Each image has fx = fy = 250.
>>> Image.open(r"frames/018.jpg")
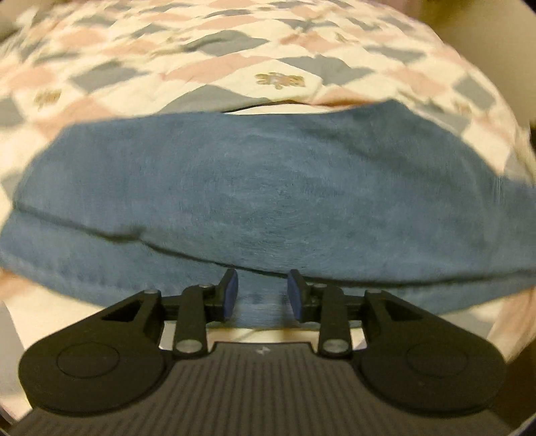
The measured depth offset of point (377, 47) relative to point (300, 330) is 32.7 cm.
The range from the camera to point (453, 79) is 45.9 cm.
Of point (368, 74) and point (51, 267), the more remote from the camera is point (368, 74).
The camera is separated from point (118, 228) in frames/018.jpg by 22.0 cm.
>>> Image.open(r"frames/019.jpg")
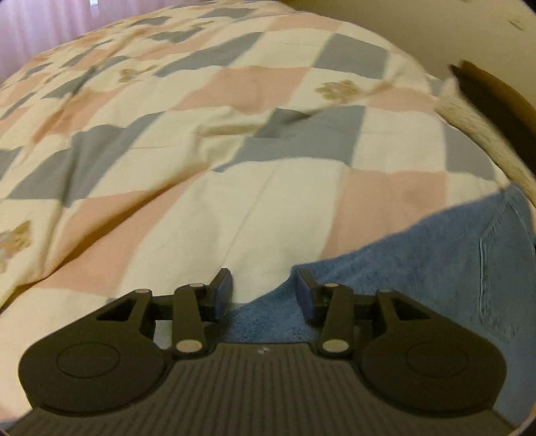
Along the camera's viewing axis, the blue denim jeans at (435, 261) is 13.8 cm out.
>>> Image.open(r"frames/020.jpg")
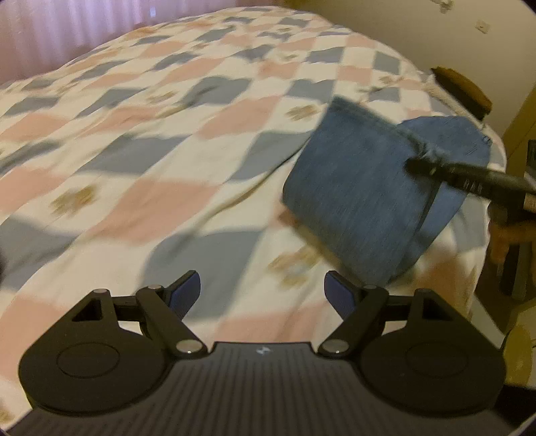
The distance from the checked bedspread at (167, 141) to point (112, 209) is 16.4 cm.
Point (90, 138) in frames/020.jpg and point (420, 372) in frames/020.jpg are 52.2 cm apart.
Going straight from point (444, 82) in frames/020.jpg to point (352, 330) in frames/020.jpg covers 102.2 cm.
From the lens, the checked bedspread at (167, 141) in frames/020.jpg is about 41.1 cm away.
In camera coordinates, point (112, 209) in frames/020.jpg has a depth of 31.6 cm.
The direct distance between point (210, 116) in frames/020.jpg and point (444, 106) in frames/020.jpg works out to 84.3 cm.
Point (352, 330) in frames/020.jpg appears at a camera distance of 6.8 cm.
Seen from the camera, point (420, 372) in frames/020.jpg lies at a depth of 4.3 cm.
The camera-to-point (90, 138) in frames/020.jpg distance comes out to 37.2 cm.
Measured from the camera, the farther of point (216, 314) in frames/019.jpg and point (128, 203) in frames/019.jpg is point (128, 203) in frames/019.jpg.
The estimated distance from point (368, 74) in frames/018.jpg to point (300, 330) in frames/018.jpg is 48.1 cm.
